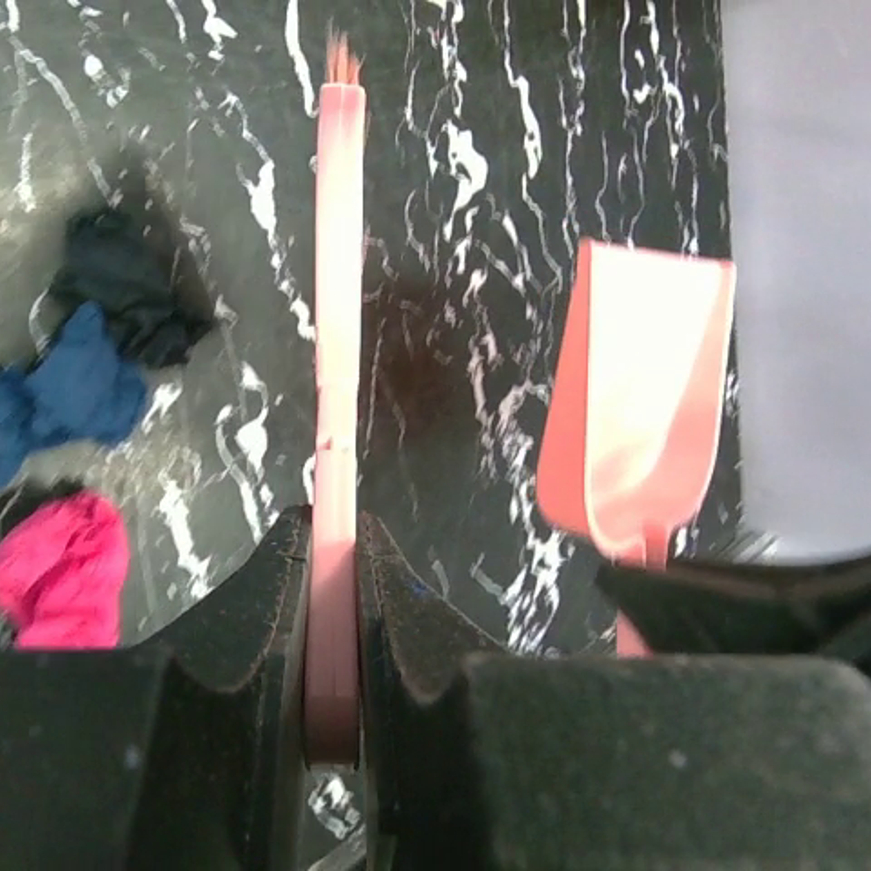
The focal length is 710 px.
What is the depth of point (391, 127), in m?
0.35
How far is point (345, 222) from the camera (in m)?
0.15
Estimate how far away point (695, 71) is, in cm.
47.9
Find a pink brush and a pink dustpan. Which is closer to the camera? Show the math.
Pink brush: pixel (329, 672), depth ≈ 11.4 cm
Pink dustpan: pixel (636, 409), depth ≈ 33.1 cm
Comparison: 11.4 < 33.1
Answer: pink brush
